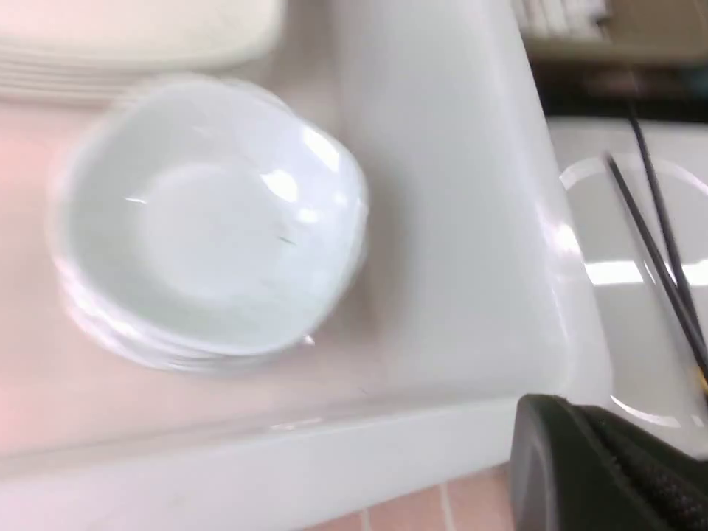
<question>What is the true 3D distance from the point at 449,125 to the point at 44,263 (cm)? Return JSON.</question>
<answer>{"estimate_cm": 22.7}</answer>
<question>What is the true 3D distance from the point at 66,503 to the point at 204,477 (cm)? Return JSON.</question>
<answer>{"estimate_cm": 4.1}</answer>
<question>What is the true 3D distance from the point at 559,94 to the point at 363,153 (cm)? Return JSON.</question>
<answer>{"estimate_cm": 14.8}</answer>
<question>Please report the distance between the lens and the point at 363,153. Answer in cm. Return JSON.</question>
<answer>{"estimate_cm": 43.9}</answer>
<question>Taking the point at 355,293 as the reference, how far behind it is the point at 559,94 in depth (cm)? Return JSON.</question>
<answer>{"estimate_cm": 7.1}</answer>
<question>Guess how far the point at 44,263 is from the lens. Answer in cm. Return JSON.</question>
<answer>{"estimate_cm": 35.1}</answer>
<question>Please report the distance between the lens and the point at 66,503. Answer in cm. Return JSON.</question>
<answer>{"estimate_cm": 19.0}</answer>
